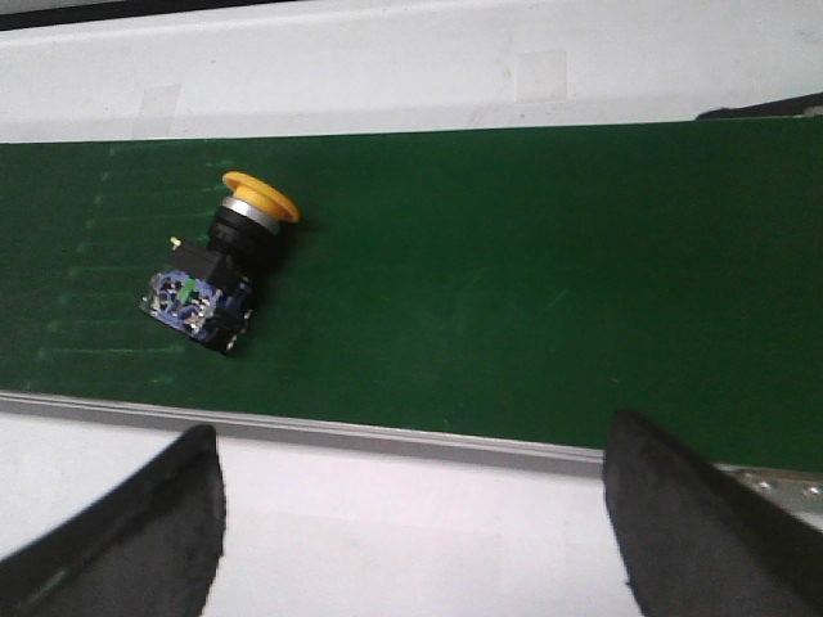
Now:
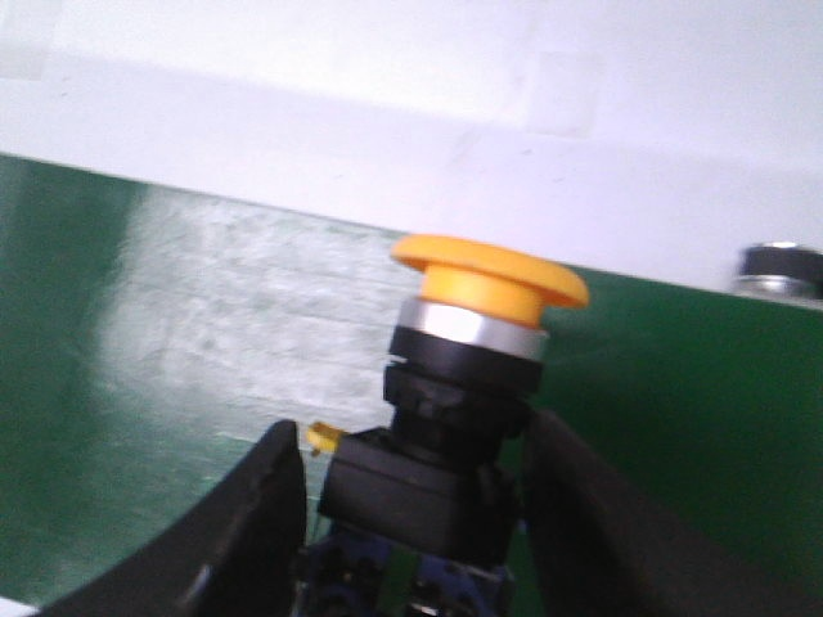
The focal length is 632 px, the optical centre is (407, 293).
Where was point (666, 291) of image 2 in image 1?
[618, 131]
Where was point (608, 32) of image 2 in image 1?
[567, 34]
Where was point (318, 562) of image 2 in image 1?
on the gripper
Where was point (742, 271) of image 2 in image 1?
hidden
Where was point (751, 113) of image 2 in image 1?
[681, 62]
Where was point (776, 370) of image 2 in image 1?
[704, 163]
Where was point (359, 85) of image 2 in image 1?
[393, 98]
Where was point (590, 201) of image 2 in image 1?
hidden
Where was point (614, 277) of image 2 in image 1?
[580, 131]
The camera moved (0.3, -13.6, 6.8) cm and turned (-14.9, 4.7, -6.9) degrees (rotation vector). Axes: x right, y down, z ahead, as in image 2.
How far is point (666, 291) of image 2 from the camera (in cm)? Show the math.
Match in image 1: (618, 131)
Lens distortion: small
With the camera's turn undone = (618, 131) rotated by (14.9, -4.7, 6.9) degrees = (609, -27)
Parallax in y = -27 - 291 = -318 px
Pixels from centre = -27 - 293 = -320 px
Depth = (focal length * move down - pixels from centre * move ahead) / parallax = (632 * (-13.6) - (-320) * 6.8) / (-318) = (-8595.2 - (-2176)) / (-318) = -6419.2 / (-318) = 20.2 cm
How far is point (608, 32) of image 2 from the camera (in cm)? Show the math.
Match in image 1: (567, 34)
Lens distortion: small
With the camera's turn undone = (567, 34) rotated by (14.9, -4.7, 6.9) degrees = (577, -155)
Parallax in y = -155 - 32 = -187 px
Pixels from centre = -155 - 293 = -448 px
Depth = (focal length * move down - pixels from centre * move ahead) / parallax = (632 * (-13.6) - (-448) * 6.8) / (-187) = (-8595.2 - (-3046.4)) / (-187) = -5548.8 / (-187) = 29.7 cm
